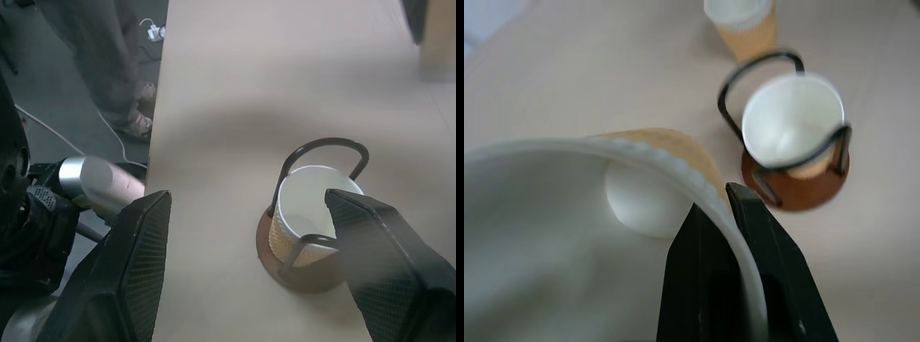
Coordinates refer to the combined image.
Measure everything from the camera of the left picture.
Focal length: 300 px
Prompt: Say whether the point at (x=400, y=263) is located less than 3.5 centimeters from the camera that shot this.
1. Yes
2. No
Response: 2

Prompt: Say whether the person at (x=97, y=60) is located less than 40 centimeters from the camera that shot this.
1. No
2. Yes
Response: 1

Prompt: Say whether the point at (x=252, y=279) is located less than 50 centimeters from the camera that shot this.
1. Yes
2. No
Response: 1

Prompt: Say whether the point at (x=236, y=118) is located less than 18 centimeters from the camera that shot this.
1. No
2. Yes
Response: 1

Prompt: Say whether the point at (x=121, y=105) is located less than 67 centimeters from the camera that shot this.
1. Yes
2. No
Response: 2

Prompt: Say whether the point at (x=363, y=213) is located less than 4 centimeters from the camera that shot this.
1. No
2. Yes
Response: 1

